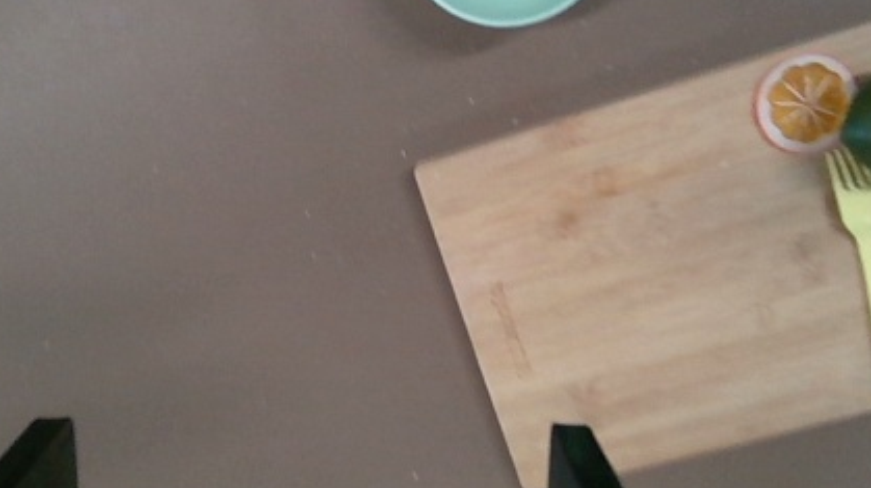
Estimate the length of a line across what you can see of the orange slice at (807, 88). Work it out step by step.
Actual size: about 5.9 cm
Edge pixels: (786, 150), (819, 54)
Apparent size = sqrt((819 - 786)^2 + (150 - 54)^2) = 102 px
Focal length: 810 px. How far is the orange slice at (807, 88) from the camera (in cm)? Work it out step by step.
Distance from the camera = focal length * actual size / apparent size = 810 * 5.9 / 102 = 46.9 cm
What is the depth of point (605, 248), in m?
0.501
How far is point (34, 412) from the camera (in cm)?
58.8
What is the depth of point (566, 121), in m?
0.489
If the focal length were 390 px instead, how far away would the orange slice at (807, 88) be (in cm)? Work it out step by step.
Distance from the camera = focal length * actual size / apparent size = 390 * 5.9 / 102 = 22.6 cm
